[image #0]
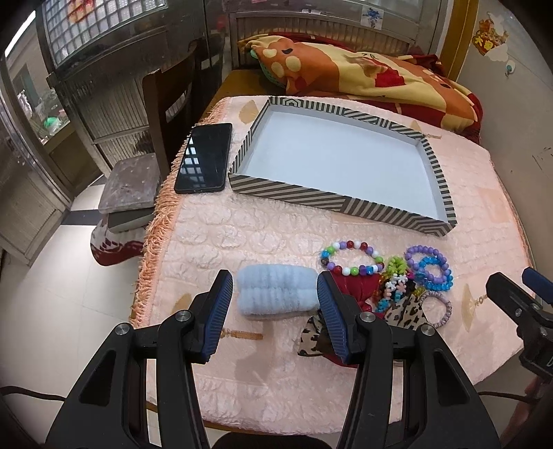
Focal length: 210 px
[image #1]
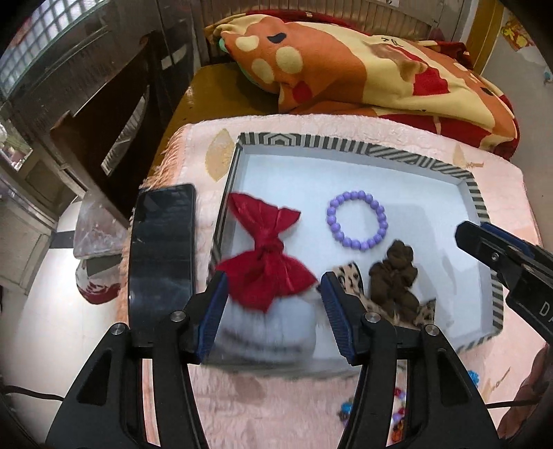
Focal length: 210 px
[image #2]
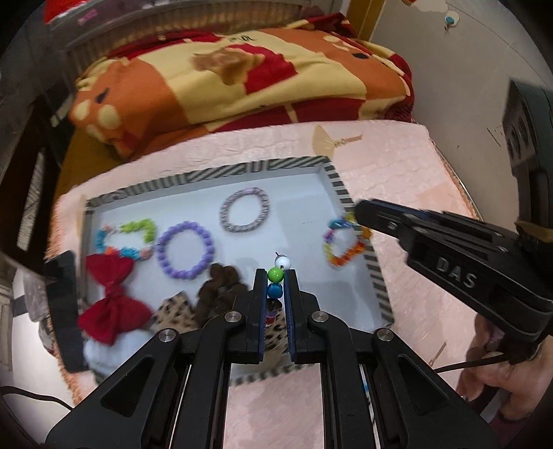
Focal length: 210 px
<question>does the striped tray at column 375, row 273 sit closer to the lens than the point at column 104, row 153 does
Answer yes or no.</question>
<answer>Yes.</answer>
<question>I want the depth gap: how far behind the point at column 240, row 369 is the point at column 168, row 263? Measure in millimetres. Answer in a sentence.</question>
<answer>It's 46 mm farther away.</answer>
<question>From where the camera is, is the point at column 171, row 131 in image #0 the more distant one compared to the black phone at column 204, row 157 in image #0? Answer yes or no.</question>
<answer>Yes.</answer>
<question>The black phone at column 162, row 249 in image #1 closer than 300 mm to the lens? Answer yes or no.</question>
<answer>Yes.</answer>
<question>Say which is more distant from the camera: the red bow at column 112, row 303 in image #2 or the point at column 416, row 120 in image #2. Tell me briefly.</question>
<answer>Looks like the point at column 416, row 120 in image #2.</answer>
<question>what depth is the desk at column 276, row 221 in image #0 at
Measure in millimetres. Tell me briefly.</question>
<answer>Estimated at 261 mm.</answer>
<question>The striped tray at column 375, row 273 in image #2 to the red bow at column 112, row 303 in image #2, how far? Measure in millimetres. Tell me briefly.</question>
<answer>~281 mm</answer>
